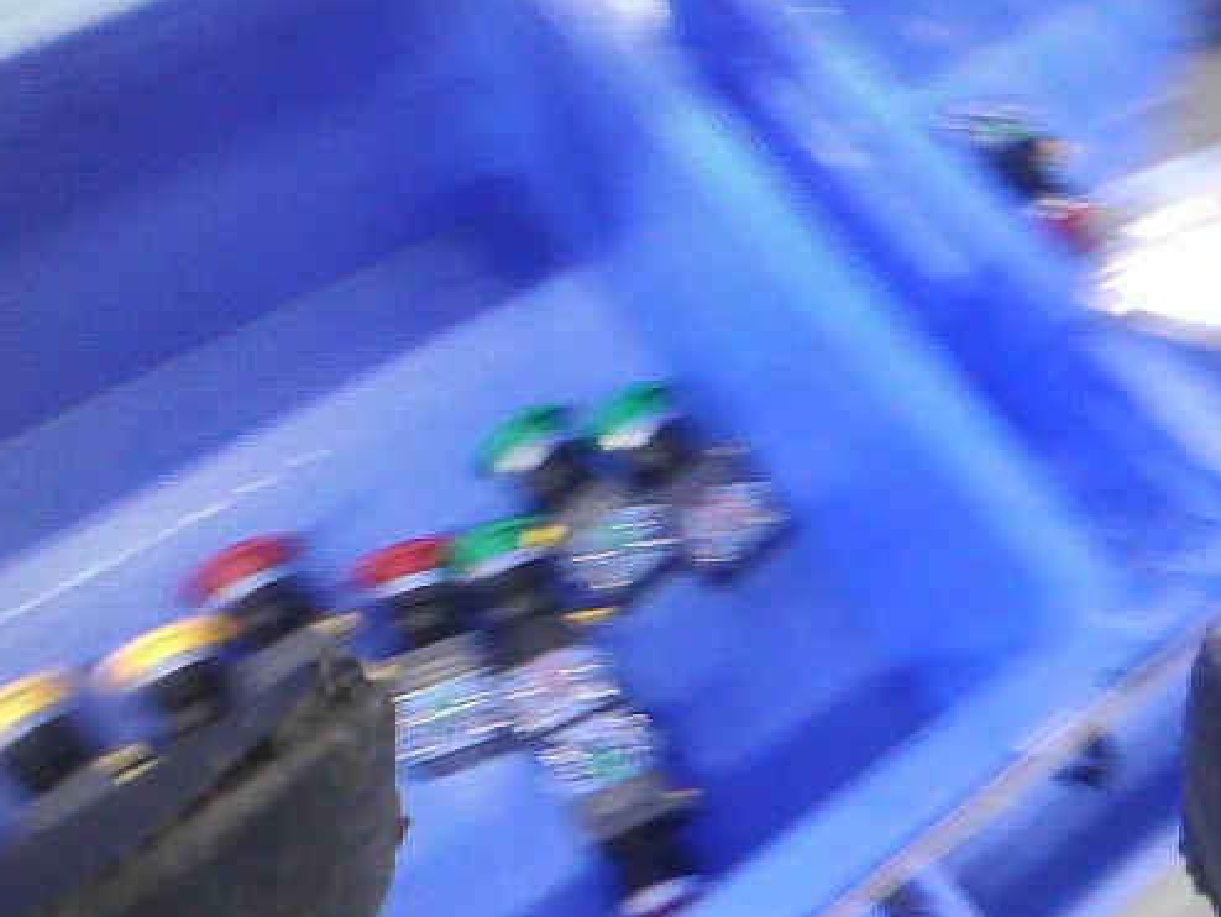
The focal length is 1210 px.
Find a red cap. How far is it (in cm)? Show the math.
Location: (401, 559)
Edges: (353, 576), (445, 547)
Span in the image = √((445 - 353)² + (576 - 547)²) = 96 px
True span ≈ 3.3 cm
Distance = focal length · true span / span in the image = 1210 · 3.3 / 96 = 41.6 cm
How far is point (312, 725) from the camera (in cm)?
9.0
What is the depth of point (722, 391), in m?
0.431
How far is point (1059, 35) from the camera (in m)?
0.593
